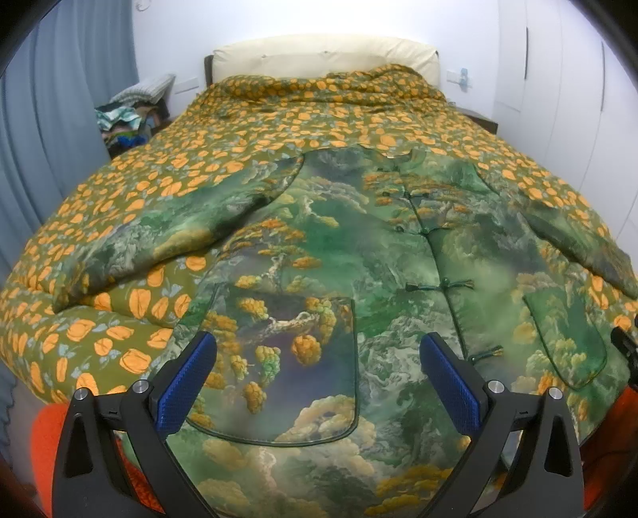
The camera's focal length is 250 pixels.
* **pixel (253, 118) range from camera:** 94.3 centimetres
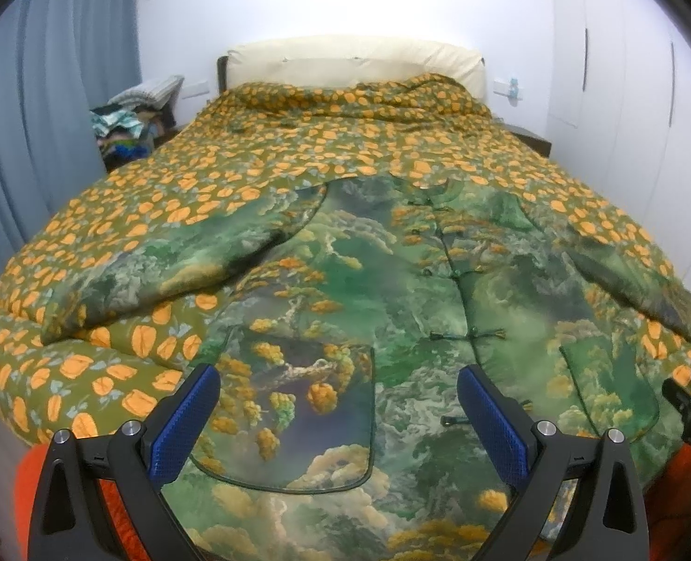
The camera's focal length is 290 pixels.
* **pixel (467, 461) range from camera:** 16.9 centimetres
